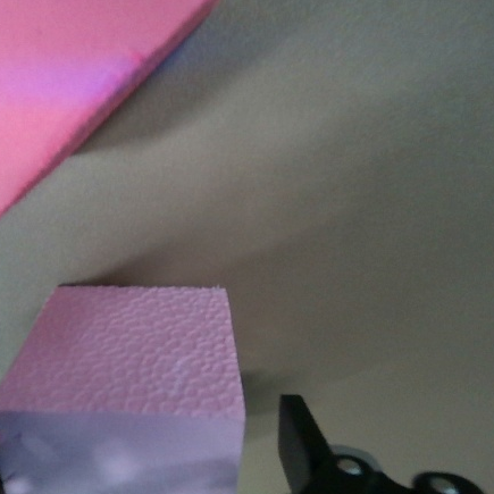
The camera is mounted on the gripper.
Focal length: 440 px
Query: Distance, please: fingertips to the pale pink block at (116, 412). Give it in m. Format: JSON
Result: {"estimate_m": 0.070}
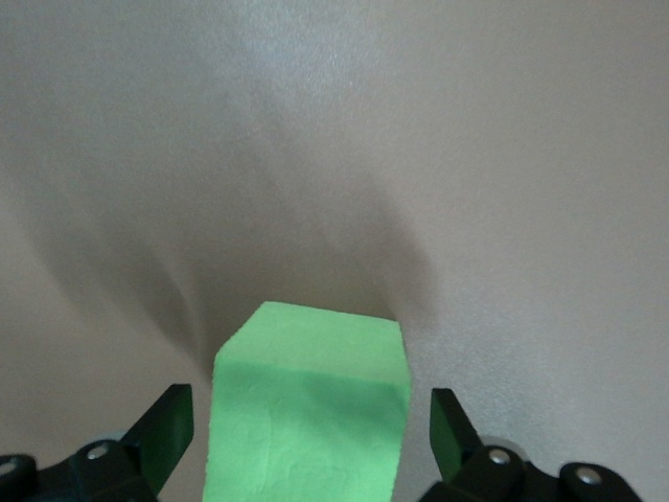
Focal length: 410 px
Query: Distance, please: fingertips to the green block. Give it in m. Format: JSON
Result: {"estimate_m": 0.047}
